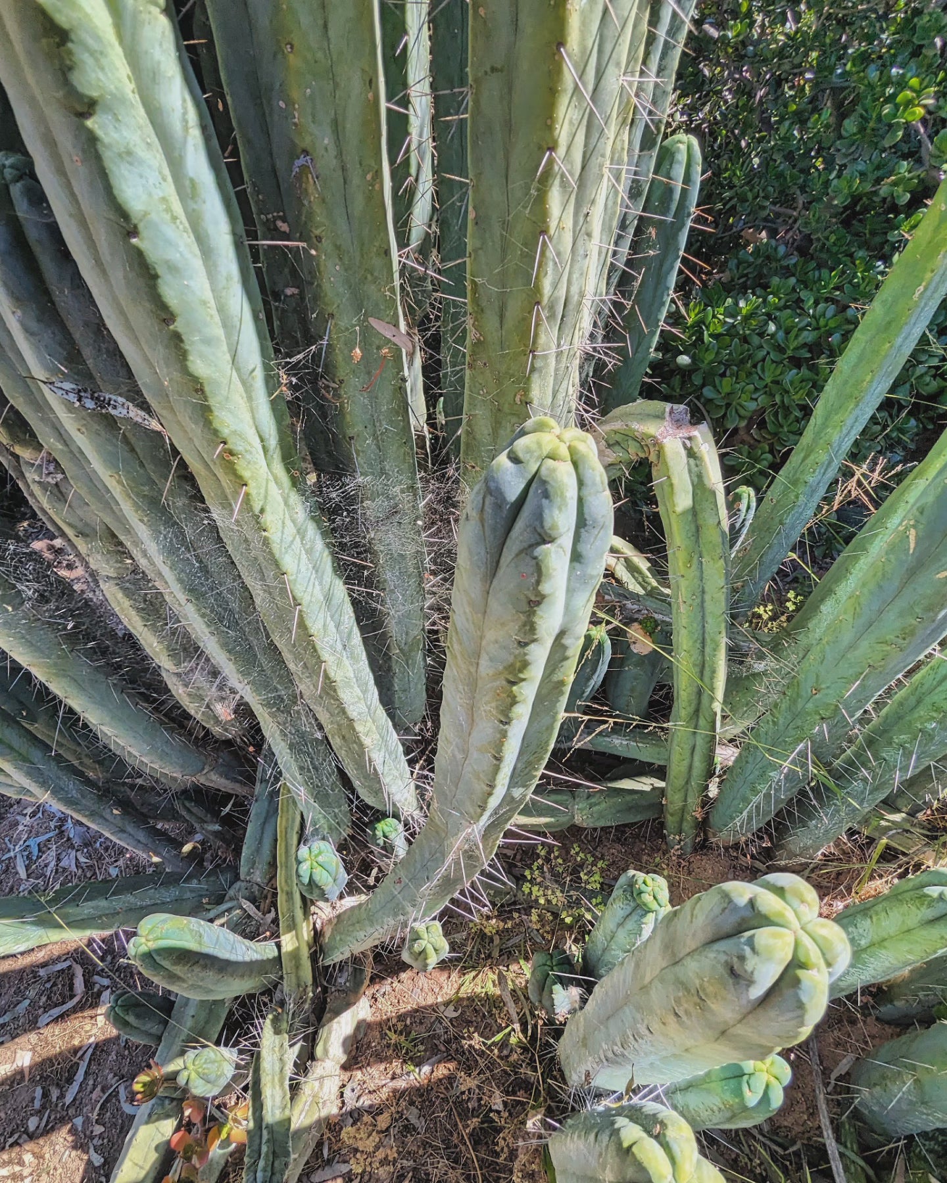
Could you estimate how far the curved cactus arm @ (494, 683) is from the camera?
65.0 centimetres
